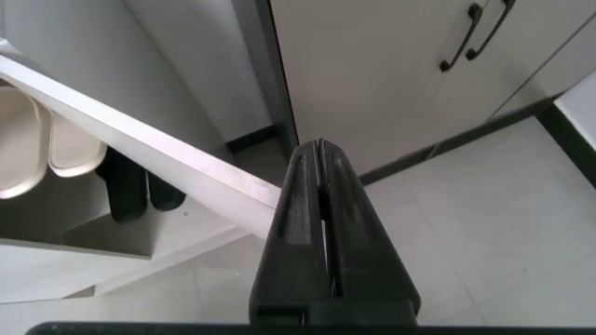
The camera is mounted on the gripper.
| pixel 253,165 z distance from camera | 117.2 cm |
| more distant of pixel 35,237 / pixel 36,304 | pixel 36,304 |
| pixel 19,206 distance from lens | 64.9 cm |
